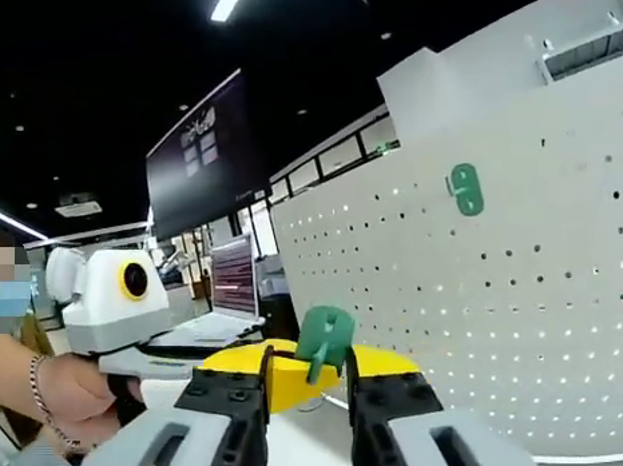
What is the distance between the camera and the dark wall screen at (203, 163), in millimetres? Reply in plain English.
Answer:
The dark wall screen at (203, 163) sits 736 millimetres from the camera.
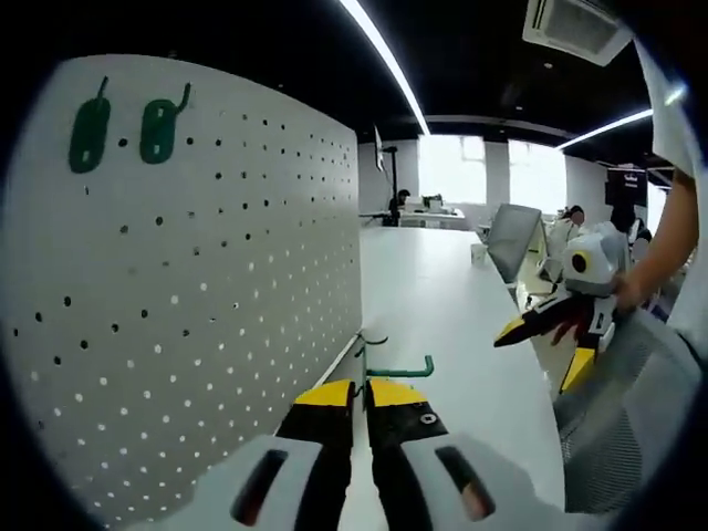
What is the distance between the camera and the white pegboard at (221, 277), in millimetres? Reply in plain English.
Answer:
The white pegboard at (221, 277) sits 158 millimetres from the camera.
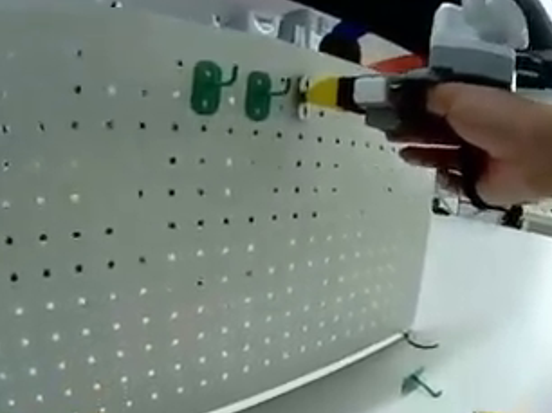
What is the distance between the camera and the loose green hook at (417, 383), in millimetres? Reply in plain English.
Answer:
The loose green hook at (417, 383) sits 414 millimetres from the camera.
